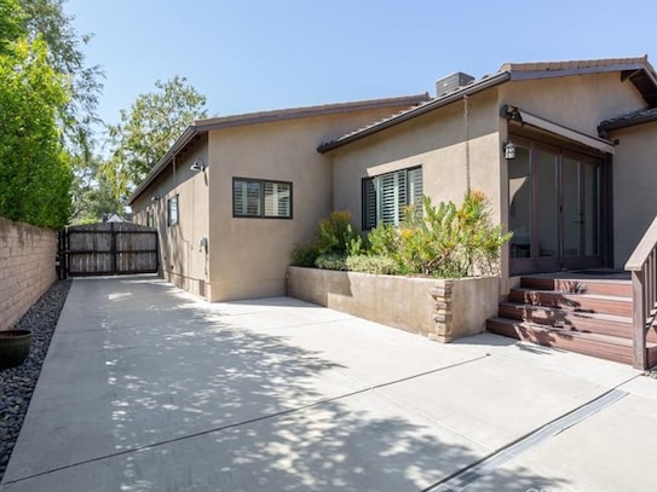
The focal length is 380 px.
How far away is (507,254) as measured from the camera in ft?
22.2

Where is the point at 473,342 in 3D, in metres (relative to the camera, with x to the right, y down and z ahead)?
(2.16, 1.45, 5.82)

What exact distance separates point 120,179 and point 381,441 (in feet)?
86.4

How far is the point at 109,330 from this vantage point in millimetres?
6268

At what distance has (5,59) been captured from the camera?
504cm

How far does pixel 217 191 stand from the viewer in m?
9.08

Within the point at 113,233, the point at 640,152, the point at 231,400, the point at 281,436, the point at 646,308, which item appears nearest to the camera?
the point at 281,436

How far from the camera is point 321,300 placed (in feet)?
28.8

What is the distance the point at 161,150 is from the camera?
24472mm

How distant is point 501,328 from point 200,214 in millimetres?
7392

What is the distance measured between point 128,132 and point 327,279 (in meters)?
21.6

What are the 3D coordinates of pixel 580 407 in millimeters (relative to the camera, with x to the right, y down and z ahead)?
(2296, 1486, 3615)

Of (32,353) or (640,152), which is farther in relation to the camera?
(640,152)

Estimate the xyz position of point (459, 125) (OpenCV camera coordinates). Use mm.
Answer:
(2430, -2264, 7312)

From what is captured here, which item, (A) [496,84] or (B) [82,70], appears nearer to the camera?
(A) [496,84]

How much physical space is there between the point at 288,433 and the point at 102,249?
14.7 m

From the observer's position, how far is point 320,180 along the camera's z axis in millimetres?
10630

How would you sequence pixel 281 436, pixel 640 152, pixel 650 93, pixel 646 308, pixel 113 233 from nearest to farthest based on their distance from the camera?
pixel 281 436, pixel 646 308, pixel 640 152, pixel 650 93, pixel 113 233

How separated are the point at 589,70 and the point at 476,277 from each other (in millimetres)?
4893

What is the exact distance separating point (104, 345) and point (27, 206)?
10.3 feet

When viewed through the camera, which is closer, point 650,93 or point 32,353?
point 32,353

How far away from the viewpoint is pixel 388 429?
3085 millimetres

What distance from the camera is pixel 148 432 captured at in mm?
2947
